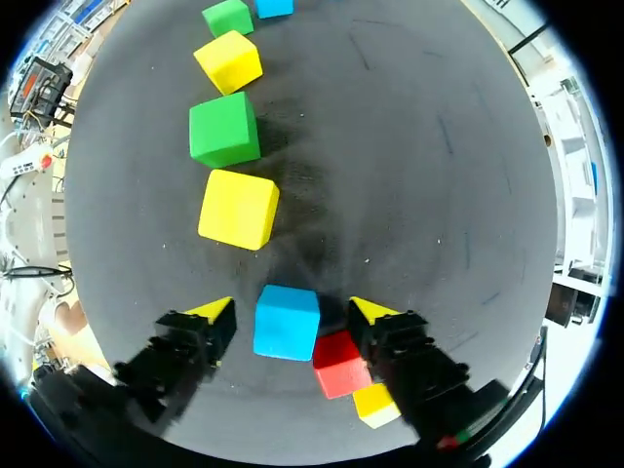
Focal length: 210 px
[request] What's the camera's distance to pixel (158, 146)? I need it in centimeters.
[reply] ~11.2 centimetres
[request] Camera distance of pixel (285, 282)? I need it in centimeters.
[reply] ~11.5 centimetres
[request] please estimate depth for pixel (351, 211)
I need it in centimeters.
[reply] ~11.3 centimetres
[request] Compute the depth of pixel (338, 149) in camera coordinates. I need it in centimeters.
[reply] ~11.1 centimetres
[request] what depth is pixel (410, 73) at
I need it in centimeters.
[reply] ~10.6 centimetres
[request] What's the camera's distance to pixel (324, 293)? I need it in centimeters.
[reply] ~11.5 centimetres
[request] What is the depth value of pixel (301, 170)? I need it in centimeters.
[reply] ~11.2 centimetres
